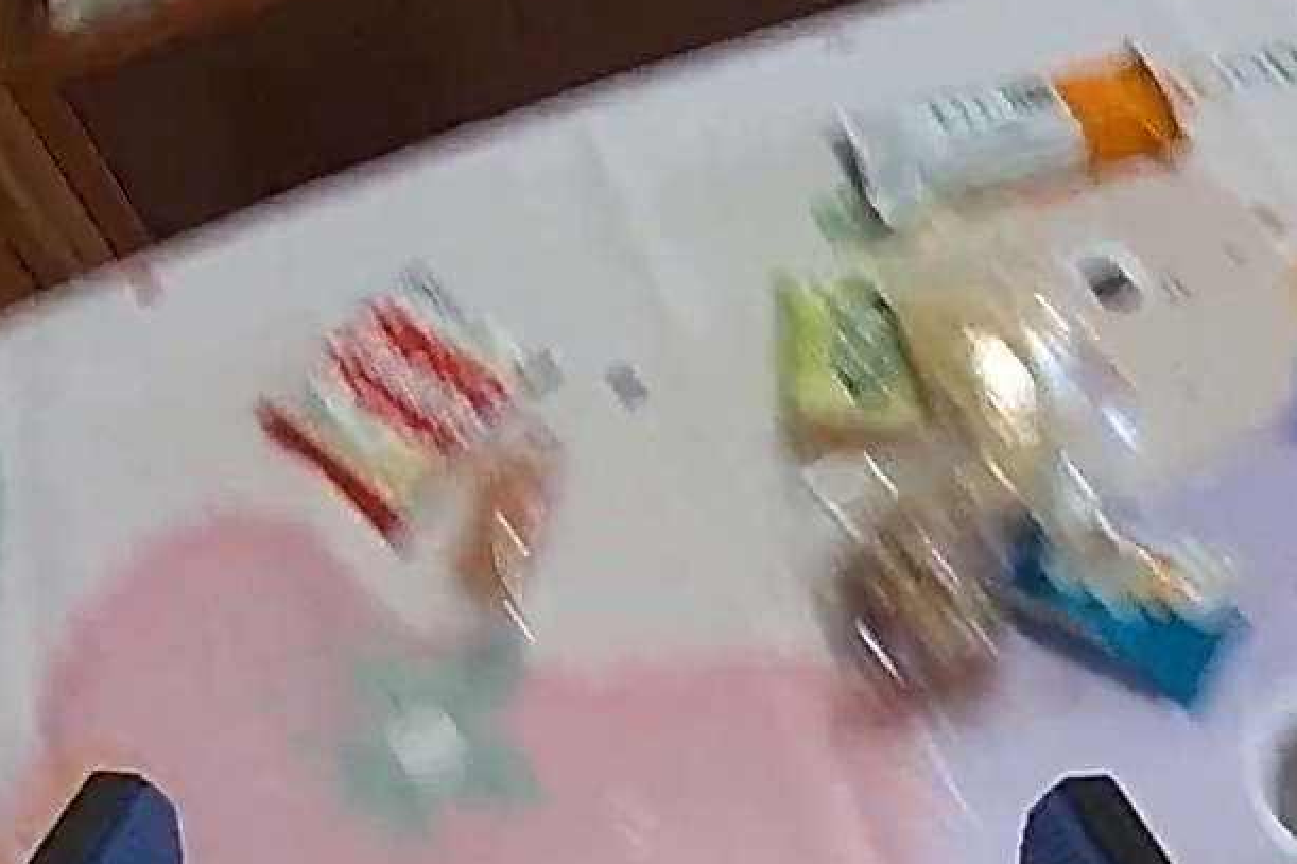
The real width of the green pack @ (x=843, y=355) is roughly 4.2 cm.
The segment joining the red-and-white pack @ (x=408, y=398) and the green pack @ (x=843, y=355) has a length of 14.8 cm.
